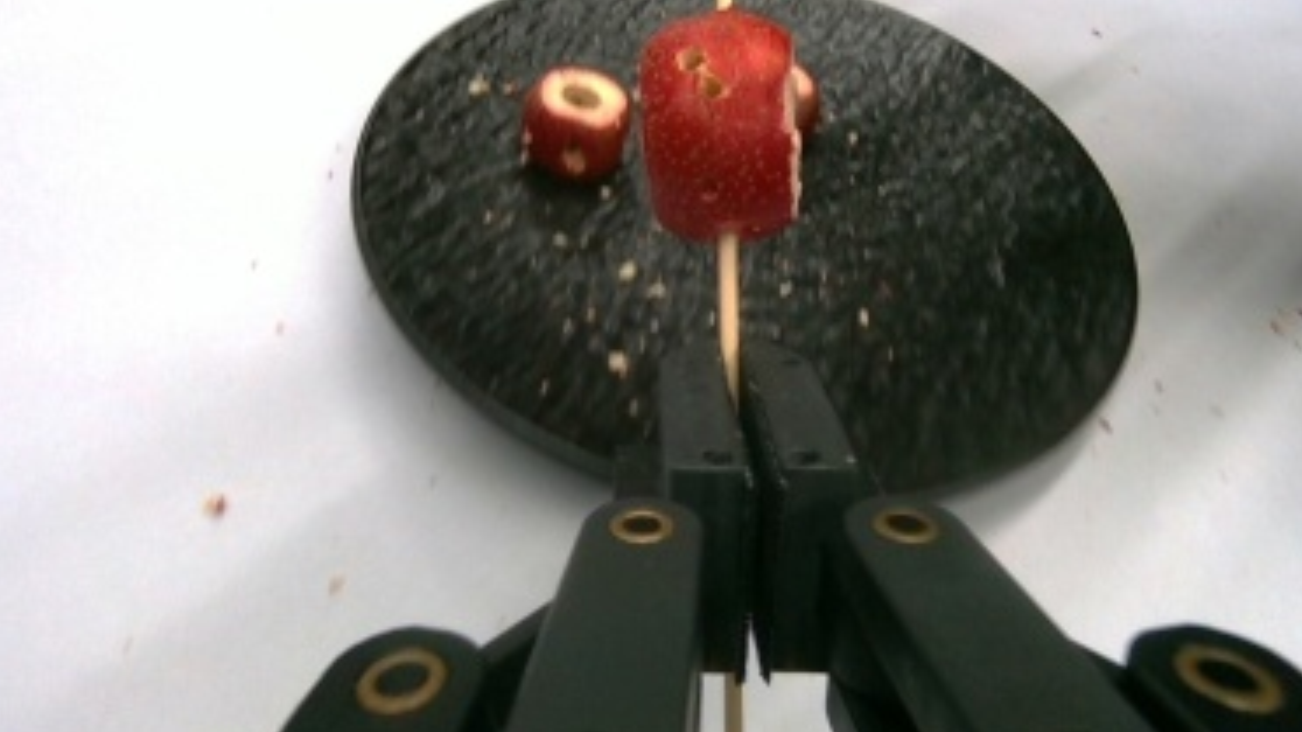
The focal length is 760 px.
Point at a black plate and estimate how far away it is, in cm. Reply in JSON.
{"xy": [943, 281], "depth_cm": 20.4}
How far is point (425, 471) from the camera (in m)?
0.169
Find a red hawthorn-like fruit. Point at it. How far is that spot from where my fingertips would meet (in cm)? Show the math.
Where the fingertips would meet: pixel (720, 404), depth ~ 11.2 cm
Red hawthorn-like fruit: pixel (719, 138), depth ~ 8.9 cm
Ahead = object depth - fingertip depth = 8.9 - 11.2 = -2.3 cm
Right of the fingertips ~ -0.2 cm
Down from the fingertips ~ -3.3 cm
Straight-line distance = sqrt(ahead**2 + right**2 + down**2) = sqrt((-2.3)**2 + (-0.2)**2 + (-3.3)**2) = 4.0 cm
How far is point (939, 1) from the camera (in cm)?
31.9
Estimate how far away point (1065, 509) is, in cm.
17.9
